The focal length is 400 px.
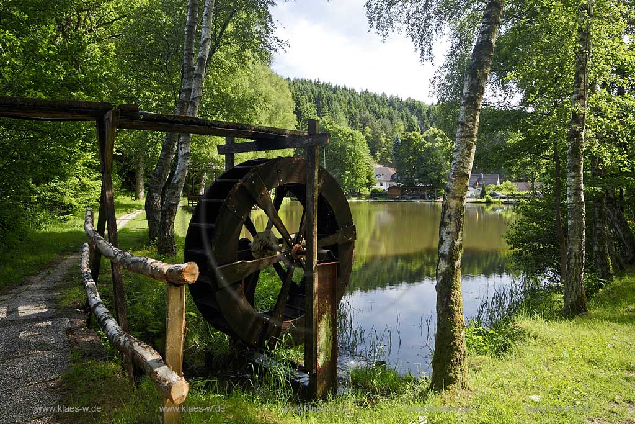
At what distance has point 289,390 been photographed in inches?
174

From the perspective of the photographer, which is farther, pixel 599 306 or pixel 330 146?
pixel 330 146

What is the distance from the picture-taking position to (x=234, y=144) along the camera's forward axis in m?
5.65

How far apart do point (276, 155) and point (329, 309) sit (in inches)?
875

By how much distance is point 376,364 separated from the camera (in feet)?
17.7

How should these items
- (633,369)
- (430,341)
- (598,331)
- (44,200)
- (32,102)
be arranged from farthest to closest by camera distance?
(44,200) > (430,341) > (598,331) > (633,369) > (32,102)

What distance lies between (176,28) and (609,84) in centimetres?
1047

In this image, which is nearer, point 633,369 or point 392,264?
point 633,369

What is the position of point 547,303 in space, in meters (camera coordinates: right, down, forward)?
(4.15, 1.65, 7.19)

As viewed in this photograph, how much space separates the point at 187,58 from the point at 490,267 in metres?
10.2

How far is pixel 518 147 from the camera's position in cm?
945

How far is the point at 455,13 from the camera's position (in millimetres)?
5727

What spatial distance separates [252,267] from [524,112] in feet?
30.9

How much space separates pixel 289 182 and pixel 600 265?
669cm

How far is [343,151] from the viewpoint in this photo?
1991 inches

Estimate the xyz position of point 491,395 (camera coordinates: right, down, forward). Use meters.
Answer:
(1.59, 1.68, 3.65)

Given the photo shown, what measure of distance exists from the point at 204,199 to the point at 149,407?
2.75 meters

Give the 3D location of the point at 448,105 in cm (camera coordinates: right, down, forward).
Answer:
(482, -393, 1472)

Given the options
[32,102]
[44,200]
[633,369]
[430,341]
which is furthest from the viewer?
[44,200]

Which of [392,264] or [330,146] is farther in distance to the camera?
[330,146]

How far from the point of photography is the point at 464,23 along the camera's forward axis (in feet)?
20.8

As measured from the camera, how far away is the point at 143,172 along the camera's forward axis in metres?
25.0

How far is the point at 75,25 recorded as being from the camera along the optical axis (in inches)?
488
